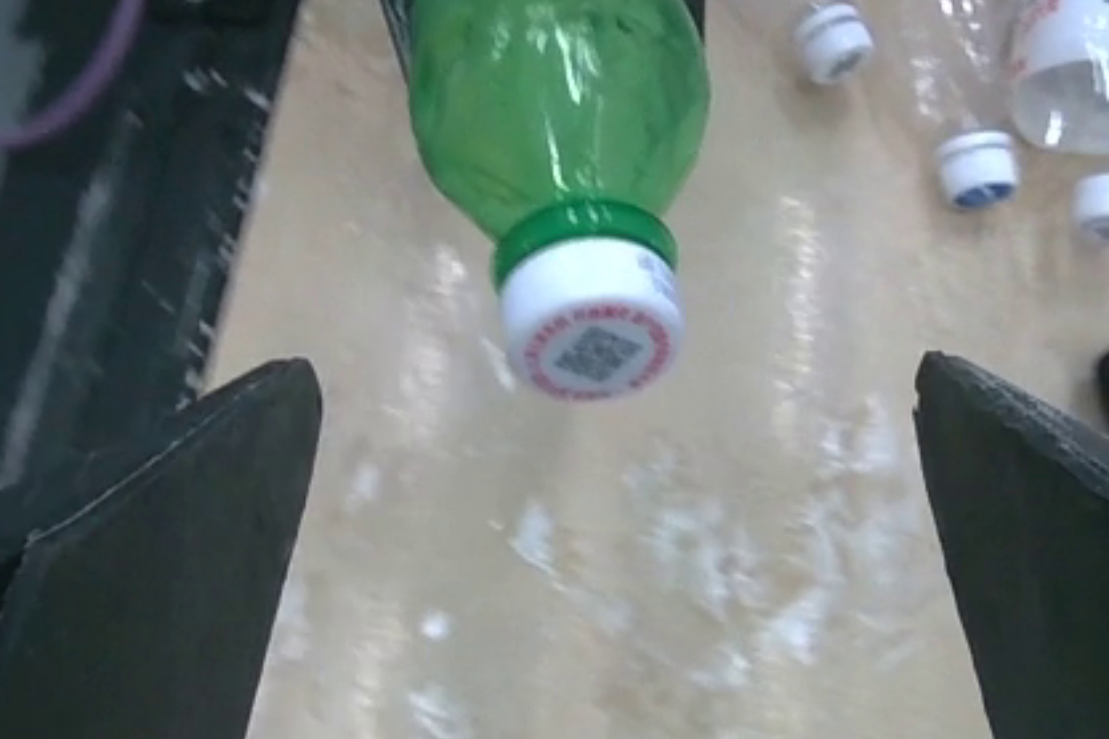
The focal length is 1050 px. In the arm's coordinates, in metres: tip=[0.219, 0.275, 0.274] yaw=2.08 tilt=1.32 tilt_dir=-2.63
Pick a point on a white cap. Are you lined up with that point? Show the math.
White cap: pixel (591, 317)
Where the gripper would land if lowered vertically: (624, 609)
Gap right in the picture: about -0.004 m
Gap up in the picture: about 0.014 m
Picture right, in the arm's axes = (cos(yaw), sin(yaw)) = (cos(2.08), sin(2.08)) = (-0.487, 0.873)
Picture up, in the arm's axes = (-sin(yaw), cos(yaw)) = (-0.873, -0.487)
Move = gap right * picture right + gap up * picture up = -0.004 * (-0.487, 0.873) + 0.014 * (-0.873, -0.487) = (-0.010, -0.010) m
Target = tip + move = (0.219, 0.275) + (-0.010, -0.010) = (0.209, 0.265) m
Distance to move = sqrt((-0.010)^2 + (-0.010)^2) = 0.014 m
Lined up (within 0.02 m)? 0.014 < 0.02, so yes
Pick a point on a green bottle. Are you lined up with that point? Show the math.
Green bottle: pixel (557, 51)
Where the gripper would land if lowered vertically: (624, 609)
Gap right in the picture: about -0.011 m
Gap up in the picture: about 0.066 m
Picture right, in the arm's axes = (cos(yaw), sin(yaw)) = (cos(2.08), sin(2.08)) = (-0.487, 0.873)
Picture up, in the arm's axes = (-sin(yaw), cos(yaw)) = (-0.873, -0.487)
Move = gap right * picture right + gap up * picture up = -0.011 * (-0.487, 0.873) + 0.066 * (-0.873, -0.487) = (-0.052, -0.042) m
Target = tip + move = (0.219, 0.275) + (-0.052, -0.042) = (0.167, 0.233) m
Distance to move = sqrt((-0.052)^2 + (-0.042)^2) = 0.067 m
Lined up (within 0.02 m)? 0.067 >= 0.02, so no
